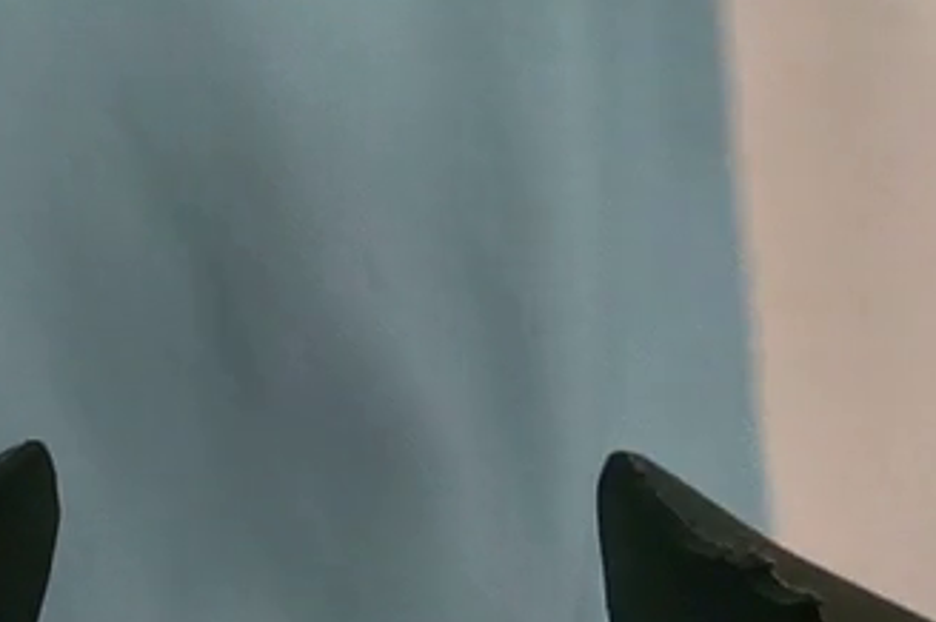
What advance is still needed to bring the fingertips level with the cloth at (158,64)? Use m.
0.082 m

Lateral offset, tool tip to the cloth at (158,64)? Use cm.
Left 3.2 cm

